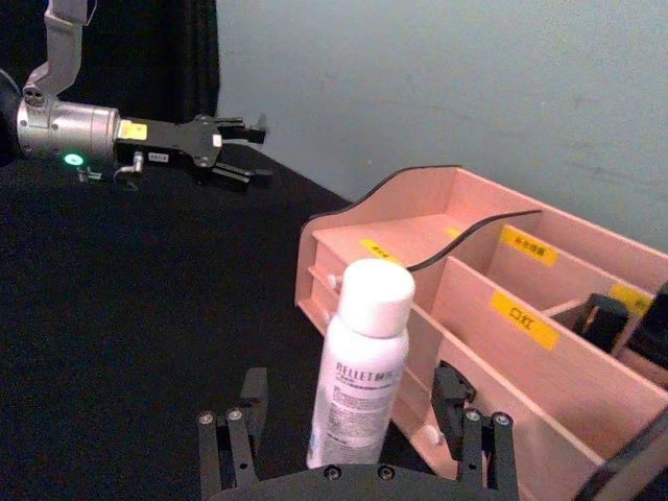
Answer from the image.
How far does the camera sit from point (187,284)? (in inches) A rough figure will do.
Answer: 17
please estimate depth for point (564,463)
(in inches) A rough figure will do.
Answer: 8
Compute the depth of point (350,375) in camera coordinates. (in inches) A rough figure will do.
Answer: 8
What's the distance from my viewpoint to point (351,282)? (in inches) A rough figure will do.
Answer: 8
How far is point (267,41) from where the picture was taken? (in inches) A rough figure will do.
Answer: 32
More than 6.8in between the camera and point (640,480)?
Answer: Yes.
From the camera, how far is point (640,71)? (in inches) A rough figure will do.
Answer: 14
